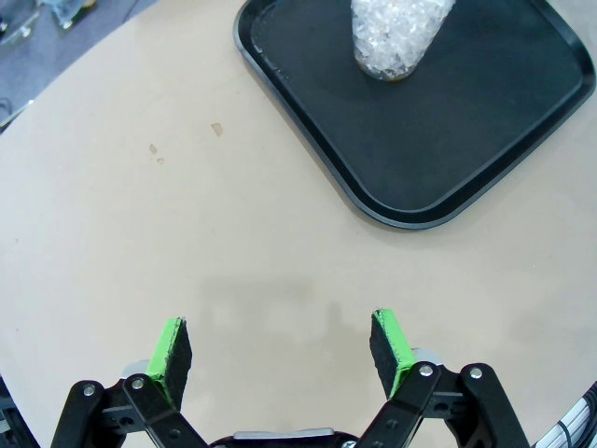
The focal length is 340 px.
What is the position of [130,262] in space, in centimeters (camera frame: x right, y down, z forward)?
(-14.0, 2.8, 25.7)

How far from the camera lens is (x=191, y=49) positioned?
27.4 cm

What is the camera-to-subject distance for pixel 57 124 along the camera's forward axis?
27.8 centimetres

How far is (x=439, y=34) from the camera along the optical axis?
257mm

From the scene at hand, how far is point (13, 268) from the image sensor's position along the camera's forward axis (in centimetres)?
26.6

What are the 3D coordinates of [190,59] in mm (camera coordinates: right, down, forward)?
(-99, -155, 273)

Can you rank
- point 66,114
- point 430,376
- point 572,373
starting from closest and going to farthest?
point 430,376 < point 572,373 < point 66,114

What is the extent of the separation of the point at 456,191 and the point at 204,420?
10.67 inches

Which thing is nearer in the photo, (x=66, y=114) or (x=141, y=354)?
(x=141, y=354)

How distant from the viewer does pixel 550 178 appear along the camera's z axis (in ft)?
0.787

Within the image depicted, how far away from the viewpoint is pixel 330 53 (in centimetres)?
26.1

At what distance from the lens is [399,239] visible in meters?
0.245

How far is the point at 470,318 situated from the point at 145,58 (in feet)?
1.217

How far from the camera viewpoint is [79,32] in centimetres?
130.5

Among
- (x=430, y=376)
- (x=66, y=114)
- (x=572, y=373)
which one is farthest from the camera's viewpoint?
(x=66, y=114)

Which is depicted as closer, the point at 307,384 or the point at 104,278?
the point at 307,384

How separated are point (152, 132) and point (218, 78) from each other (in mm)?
74

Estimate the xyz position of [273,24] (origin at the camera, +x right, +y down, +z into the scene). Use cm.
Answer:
(-2.2, -18.4, 26.7)

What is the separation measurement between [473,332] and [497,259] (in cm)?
6.1

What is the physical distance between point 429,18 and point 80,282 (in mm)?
341

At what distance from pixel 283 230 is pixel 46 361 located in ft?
0.902

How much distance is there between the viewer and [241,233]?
253 millimetres
